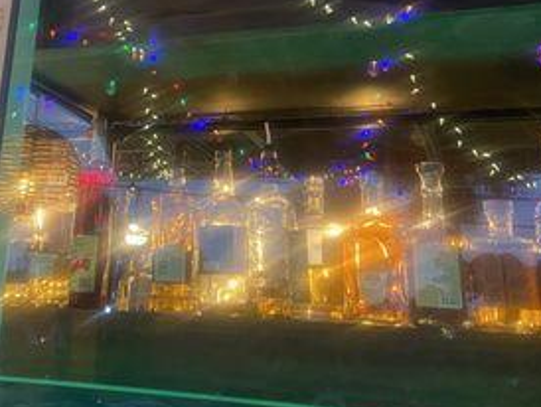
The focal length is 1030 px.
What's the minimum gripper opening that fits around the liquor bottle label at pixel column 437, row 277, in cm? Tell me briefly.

roughly 7 cm

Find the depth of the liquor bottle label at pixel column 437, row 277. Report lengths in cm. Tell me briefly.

Estimated at 150 cm.

